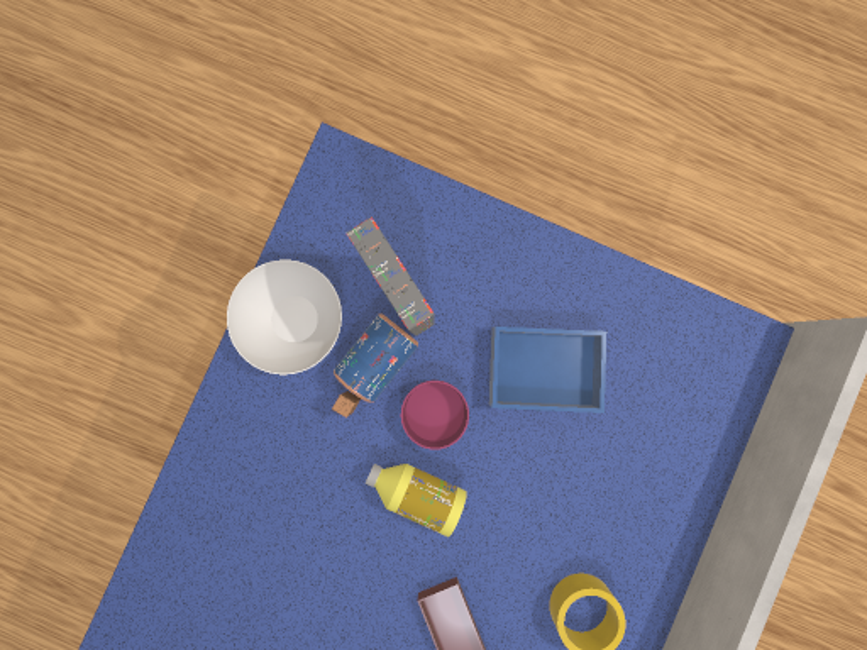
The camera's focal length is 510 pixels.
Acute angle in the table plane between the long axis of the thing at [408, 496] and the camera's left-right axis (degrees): 24
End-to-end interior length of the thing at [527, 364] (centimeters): 15
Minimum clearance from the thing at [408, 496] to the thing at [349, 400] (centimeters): 8
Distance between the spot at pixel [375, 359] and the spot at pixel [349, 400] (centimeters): 7
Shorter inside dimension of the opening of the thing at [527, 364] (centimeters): 10
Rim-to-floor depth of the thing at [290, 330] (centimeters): 5
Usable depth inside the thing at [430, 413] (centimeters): 4
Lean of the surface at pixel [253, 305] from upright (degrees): 45
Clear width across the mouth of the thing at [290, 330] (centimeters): 16
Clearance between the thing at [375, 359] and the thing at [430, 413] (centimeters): 3
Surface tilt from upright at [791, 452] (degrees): 0
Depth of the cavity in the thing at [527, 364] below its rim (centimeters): 4
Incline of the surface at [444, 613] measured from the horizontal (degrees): 0
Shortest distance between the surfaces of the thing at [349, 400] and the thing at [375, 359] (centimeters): 1
